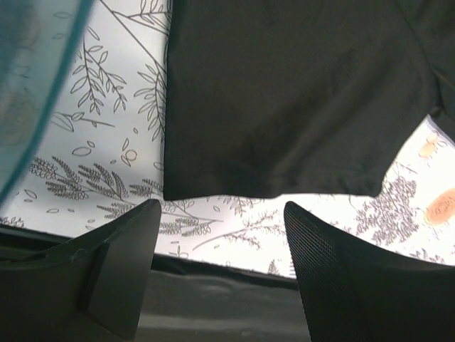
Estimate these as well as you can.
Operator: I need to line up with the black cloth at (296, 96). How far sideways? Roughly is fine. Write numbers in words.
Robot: right by four centimetres
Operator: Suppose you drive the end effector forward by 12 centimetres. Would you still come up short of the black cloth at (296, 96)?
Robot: no
